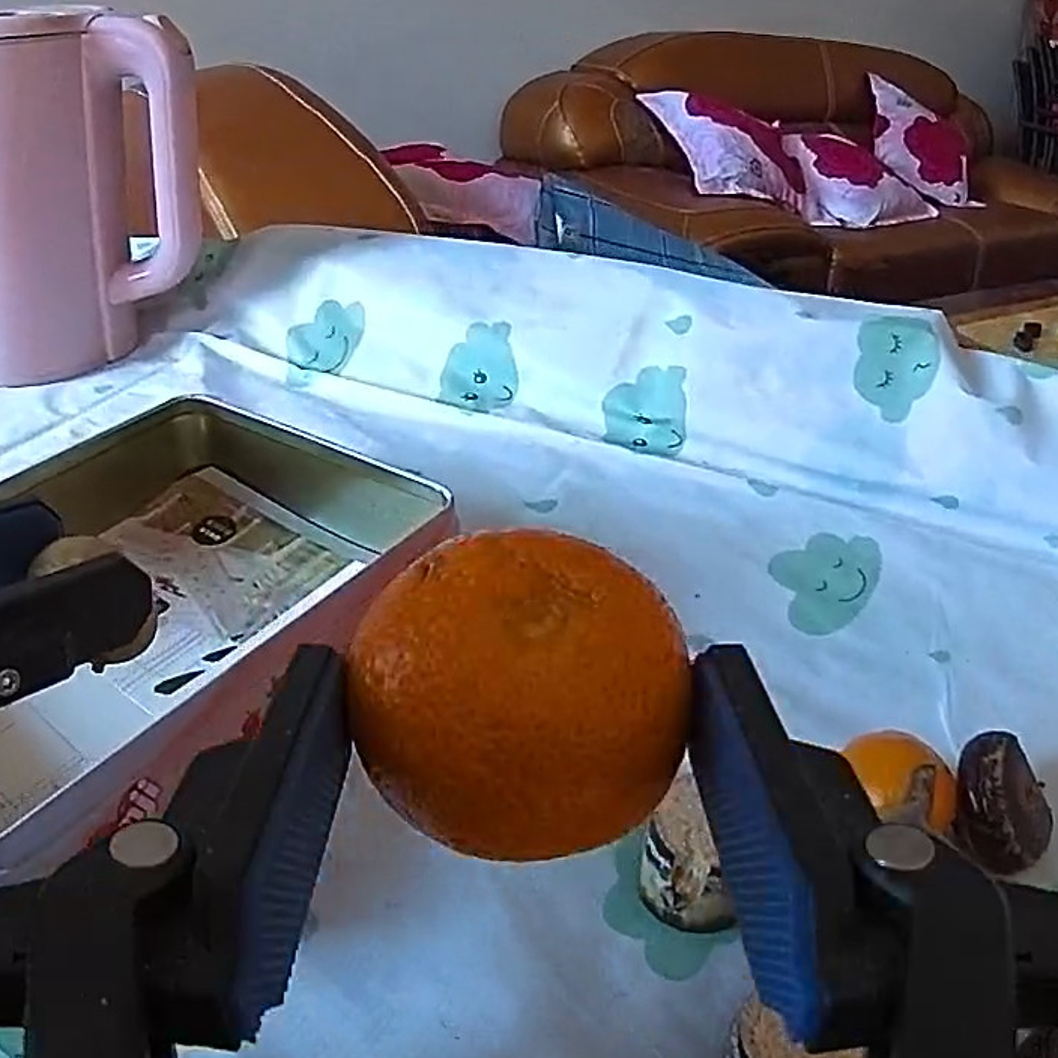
Q: Sweeping upward from the bottom border of the picture, would the orange near (522, 684) be reached after the pink kettle near (38, 284)?
a) no b) yes
A: a
Q: If image x increased to the left instead, would the x of the pink kettle near (38, 284) minus the x of the orange near (522, 684) be negative or positive?
a) positive b) negative
A: a
Q: Because of the pink kettle near (38, 284), which side of the frame is the safe lane, right or left?
a) left b) right
A: b
Q: For which would a laser rangefinder at the camera measure a longer light flight time: the orange near (522, 684) or the pink kettle near (38, 284)?
a) the pink kettle b) the orange
A: a
Q: Taking image rows numbered from the top, is the row of the pink kettle near (38, 284) minus the row of the orange near (522, 684) negative or positive?
a) positive b) negative
A: b
